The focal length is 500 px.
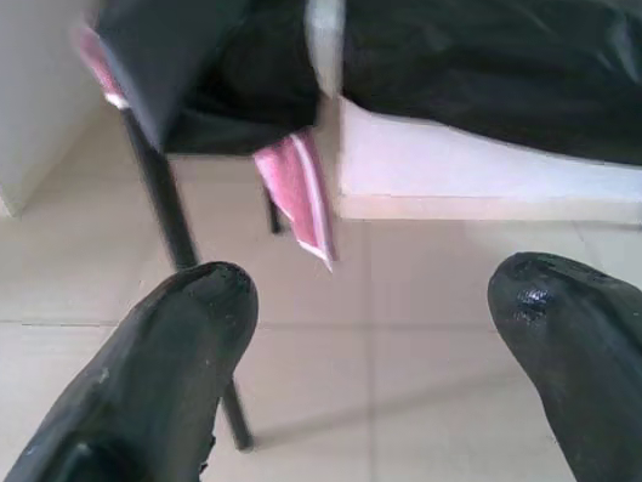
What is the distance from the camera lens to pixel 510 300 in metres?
0.095

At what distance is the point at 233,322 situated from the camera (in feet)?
0.304

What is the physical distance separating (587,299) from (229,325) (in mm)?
60

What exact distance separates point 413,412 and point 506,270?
0.871 metres

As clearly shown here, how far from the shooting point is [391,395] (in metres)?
0.928

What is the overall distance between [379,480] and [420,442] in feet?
0.328

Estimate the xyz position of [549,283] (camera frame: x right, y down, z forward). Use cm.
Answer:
(3.9, 0.7, 8.4)

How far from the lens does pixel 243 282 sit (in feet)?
0.326

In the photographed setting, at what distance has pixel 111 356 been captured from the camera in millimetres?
67

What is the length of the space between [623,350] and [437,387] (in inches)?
36.54

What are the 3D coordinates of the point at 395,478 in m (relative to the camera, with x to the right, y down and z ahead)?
(0.126, 0.406, 0.823)

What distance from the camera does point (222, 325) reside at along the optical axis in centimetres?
8.7

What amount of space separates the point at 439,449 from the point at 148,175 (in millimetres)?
683

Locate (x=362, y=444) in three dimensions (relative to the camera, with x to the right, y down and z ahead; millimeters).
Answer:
(73, 363, 865)

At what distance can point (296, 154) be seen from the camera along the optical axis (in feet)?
1.651

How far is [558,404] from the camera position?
77 mm

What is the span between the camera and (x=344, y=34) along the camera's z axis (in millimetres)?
363
